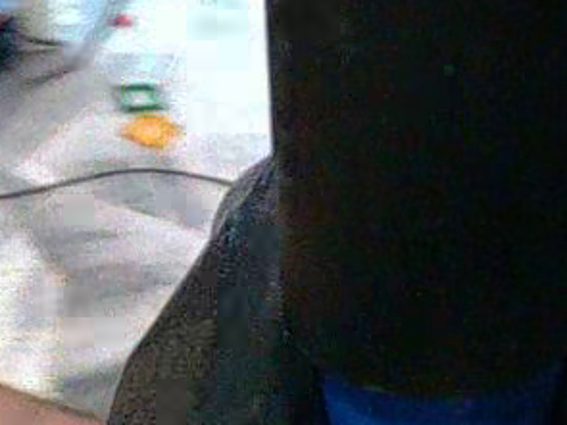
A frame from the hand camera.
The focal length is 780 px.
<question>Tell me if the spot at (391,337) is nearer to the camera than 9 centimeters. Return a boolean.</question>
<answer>true</answer>
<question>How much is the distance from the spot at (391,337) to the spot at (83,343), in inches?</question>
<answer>37.3 inches</answer>
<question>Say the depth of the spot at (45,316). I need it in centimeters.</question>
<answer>98.0 centimeters</answer>
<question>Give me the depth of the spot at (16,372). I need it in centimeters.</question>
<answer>92.6 centimeters</answer>
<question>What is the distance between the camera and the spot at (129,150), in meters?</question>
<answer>1.210 meters</answer>
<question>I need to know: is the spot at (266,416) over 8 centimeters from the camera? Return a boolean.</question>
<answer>false</answer>
